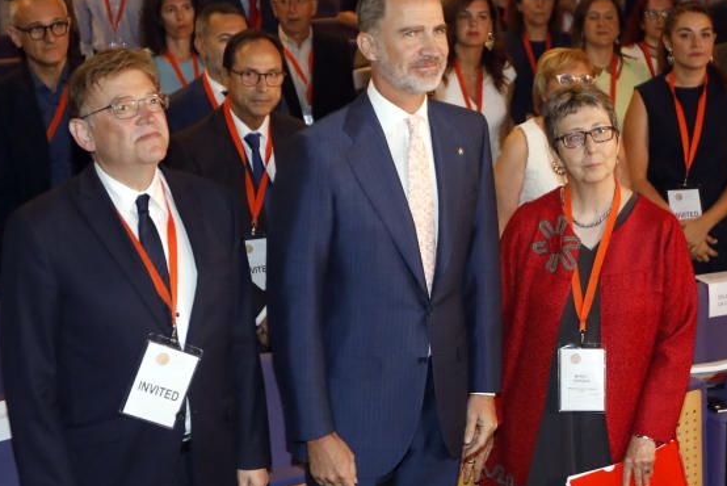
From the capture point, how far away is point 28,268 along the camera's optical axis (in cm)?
258

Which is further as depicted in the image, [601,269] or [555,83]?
[555,83]

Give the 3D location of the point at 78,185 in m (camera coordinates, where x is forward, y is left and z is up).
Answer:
(2.68, 0.58, 0.12)

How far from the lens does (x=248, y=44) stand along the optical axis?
4177 millimetres

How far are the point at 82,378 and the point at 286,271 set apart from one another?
1.66 feet

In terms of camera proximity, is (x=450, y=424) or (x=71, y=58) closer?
(x=450, y=424)

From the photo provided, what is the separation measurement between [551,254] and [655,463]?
22.4 inches

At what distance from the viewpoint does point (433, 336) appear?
2938 mm

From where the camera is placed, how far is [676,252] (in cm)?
322

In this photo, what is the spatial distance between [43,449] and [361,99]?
1029 millimetres

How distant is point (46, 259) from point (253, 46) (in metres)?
1.74

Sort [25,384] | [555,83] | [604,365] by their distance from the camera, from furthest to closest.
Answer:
[555,83], [604,365], [25,384]

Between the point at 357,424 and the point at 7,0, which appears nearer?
the point at 357,424

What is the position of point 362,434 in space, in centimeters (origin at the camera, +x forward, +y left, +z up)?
(293, 0, -42)

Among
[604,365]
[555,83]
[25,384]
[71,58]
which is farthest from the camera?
[71,58]

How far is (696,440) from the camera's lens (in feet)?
12.8

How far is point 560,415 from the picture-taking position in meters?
3.27

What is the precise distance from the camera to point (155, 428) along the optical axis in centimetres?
265

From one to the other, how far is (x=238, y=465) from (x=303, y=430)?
163 mm

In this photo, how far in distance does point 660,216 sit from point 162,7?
3.35m

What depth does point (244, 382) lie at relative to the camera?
2.85 metres

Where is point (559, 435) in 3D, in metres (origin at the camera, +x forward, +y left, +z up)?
(3.27, -0.48, -0.47)

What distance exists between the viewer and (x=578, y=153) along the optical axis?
3.15 metres
